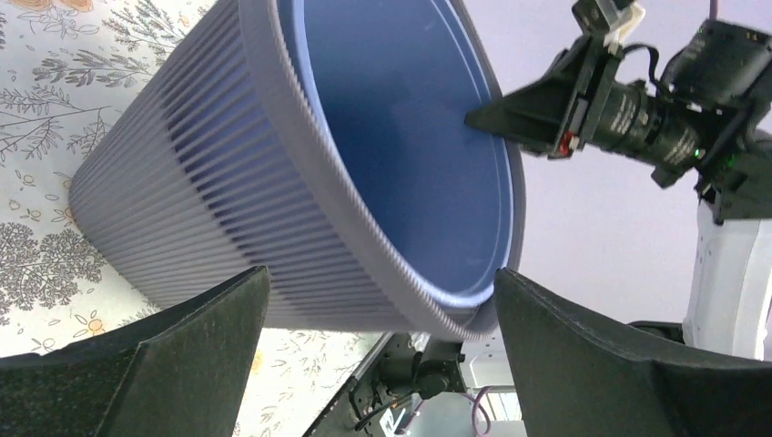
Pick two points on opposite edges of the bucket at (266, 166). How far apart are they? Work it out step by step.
True size ~ 33.3 cm
Opposite edges: (99, 147), (522, 174)
Size in pixels = sqrt((522 - 99)**2 + (174 - 147)**2) = 424 px
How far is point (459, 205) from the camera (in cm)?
34.4
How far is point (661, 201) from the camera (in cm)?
68.7
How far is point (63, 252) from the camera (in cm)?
31.1
